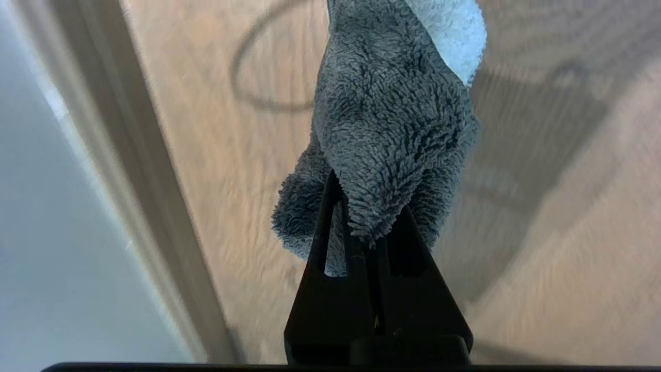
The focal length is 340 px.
Roughly how far is the spot at pixel (550,262) from the spot at pixel (254,15) in the actual scene? ~32.3 centimetres
Estimate the camera's range to the spot at pixel (127,334). ~36.5 centimetres
When you look at this photo, can you tell me which of the two, the spot at pixel (222,257) or the spot at pixel (646,208), is positioned farther away from the camera that took it? the spot at pixel (222,257)
Camera distance of the spot at pixel (76,319)? ~29.3 centimetres
For this image, determine the depth of the spot at pixel (168,340). ~44.9 centimetres
Please report the distance between the lens and the spot at pixel (550,262). ~30.8 centimetres
the spot at pixel (254,15) further than 40 centimetres from cam nope
Please give distance of the spot at pixel (646,208) from the spot at pixel (127,334). ~49.3 centimetres
